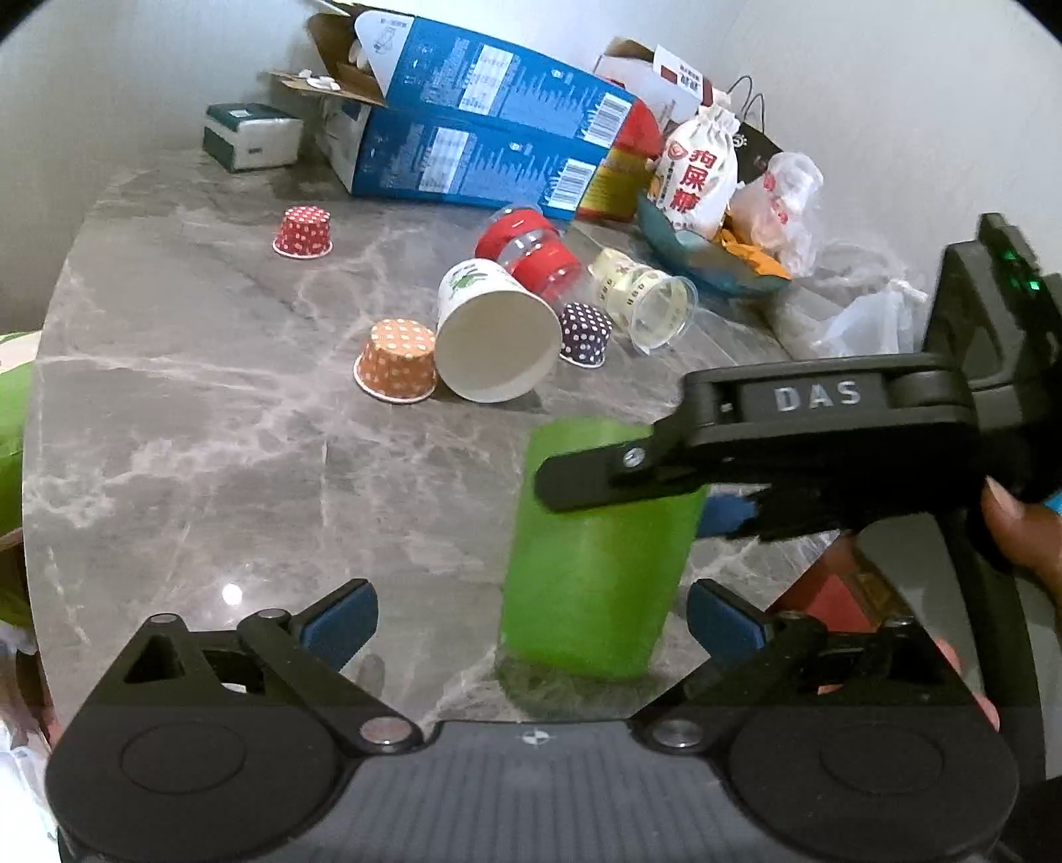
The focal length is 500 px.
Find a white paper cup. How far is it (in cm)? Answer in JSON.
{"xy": [496, 334], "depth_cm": 26.3}
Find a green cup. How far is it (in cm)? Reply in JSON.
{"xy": [591, 579], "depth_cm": 14.7}
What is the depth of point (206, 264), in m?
0.287
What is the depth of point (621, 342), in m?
0.410
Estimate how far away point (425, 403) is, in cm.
27.3
